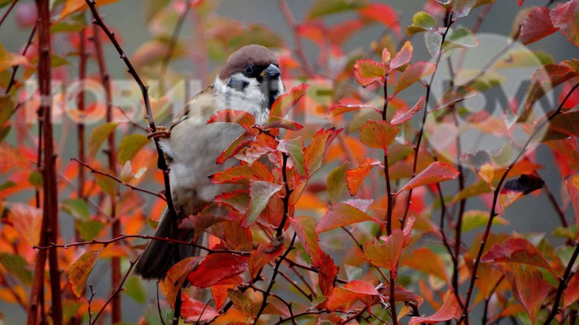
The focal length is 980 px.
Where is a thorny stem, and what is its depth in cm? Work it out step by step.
Position in the image: (140, 236)
Edges: (32, 247), (250, 252)
Apparent span = sqrt((250 - 32)^2 + (252 - 247)^2) = 218 px
Physical span: about 9.4 cm
Distance = focal length * physical span / apparent span = 980 * 9.4 / 218 = 42.3 cm
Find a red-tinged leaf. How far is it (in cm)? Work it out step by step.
Position in the image: (517, 254)
Edges: (488, 249), (548, 262)
Apparent span = sqrt((548 - 488)^2 + (262 - 249)^2) = 61 px
Physical span: about 2.6 cm
Distance = focal length * physical span / apparent span = 980 * 2.6 / 61 = 41.8 cm
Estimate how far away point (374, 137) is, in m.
0.400
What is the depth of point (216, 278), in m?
0.406
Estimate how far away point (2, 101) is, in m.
0.461
